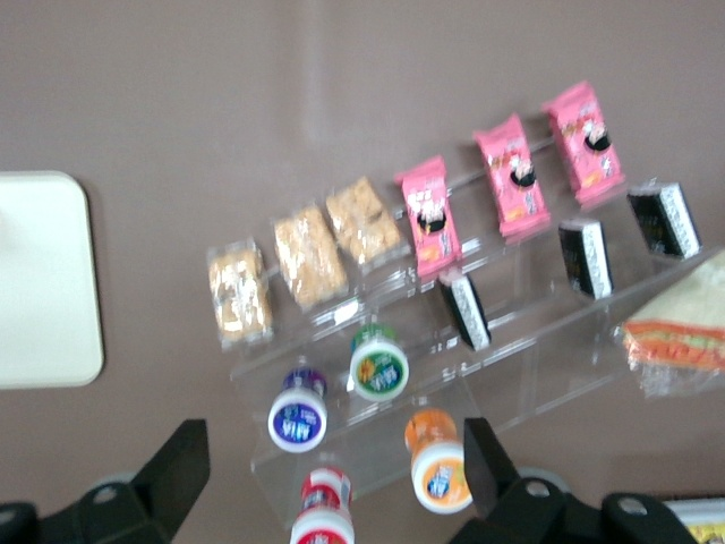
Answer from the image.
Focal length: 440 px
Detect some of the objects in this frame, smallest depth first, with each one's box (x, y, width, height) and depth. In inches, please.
1. pink snack packet: [543, 82, 81, 122], 19.1 in
2. pink snack packet: [474, 113, 77, 124], 19.1 in
3. pink snack packet: [395, 156, 67, 122], 19.6 in
4. white yellow package: [207, 240, 66, 109], 20.2 in
5. white yellow package: [326, 177, 81, 94], 20.2 in
6. white yellow package: [274, 205, 74, 104], 20.3 in
7. white tray: [0, 172, 103, 217], 21.8 in
8. clear acrylic display stand: [231, 178, 479, 347], 23.0 in

